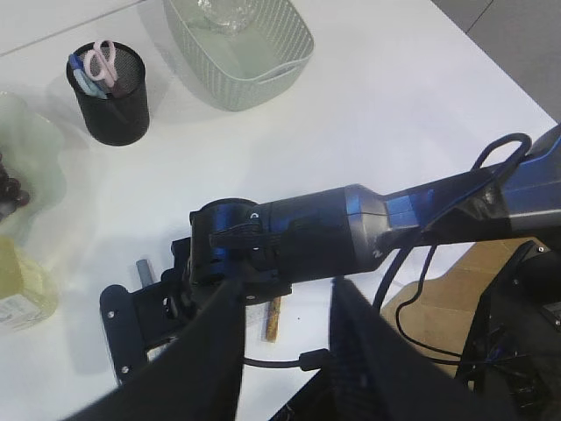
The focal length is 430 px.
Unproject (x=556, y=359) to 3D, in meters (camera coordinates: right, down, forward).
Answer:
(0.347, 0.205, 0.547)

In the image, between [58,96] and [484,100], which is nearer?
[58,96]

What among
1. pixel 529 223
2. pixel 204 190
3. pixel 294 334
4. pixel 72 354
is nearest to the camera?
pixel 529 223

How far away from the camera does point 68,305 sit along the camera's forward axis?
482mm

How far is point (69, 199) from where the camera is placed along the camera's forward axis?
0.529 meters

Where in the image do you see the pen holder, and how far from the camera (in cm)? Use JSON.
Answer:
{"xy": [110, 97], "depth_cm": 51.0}

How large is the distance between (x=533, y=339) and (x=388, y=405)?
0.597 m

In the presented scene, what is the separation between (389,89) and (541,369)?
17.83 inches

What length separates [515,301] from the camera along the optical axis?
566 millimetres

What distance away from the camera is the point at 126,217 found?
0.535 metres

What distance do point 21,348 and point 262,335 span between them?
0.842ft

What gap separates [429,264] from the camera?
0.597 metres

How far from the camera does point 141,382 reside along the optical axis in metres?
0.072

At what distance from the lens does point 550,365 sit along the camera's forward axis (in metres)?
0.545

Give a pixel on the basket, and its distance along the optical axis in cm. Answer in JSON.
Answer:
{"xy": [241, 53], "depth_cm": 67.2}

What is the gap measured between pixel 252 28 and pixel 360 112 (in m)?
0.218

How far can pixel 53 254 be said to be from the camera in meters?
0.500

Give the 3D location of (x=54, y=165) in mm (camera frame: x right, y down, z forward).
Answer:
(-268, -37, 516)

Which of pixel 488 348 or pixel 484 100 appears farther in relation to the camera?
pixel 484 100
